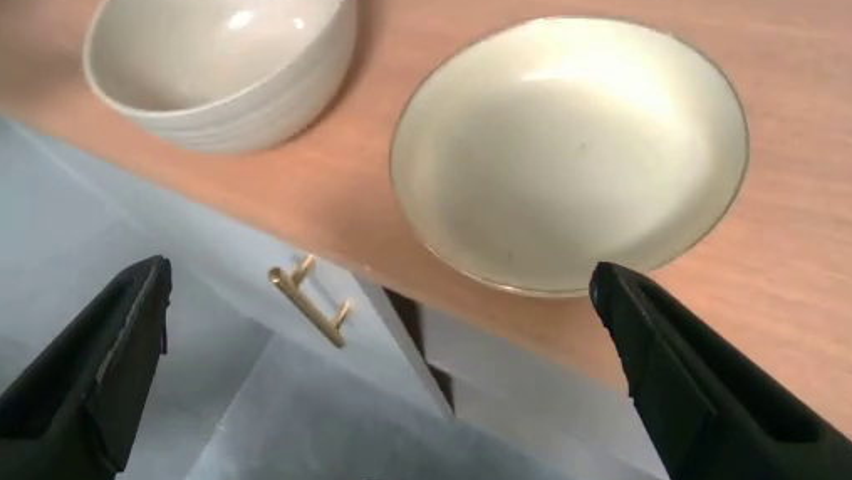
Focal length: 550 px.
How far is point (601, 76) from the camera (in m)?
0.250
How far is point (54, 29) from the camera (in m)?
0.381
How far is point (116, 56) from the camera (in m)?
0.284
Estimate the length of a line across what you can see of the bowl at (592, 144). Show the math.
Actual size ≈ 14.0 cm
Endpoints: (405, 211), (735, 93)
Size in the image = √((735 − 405)² + (211 − 93)²) = 350 px
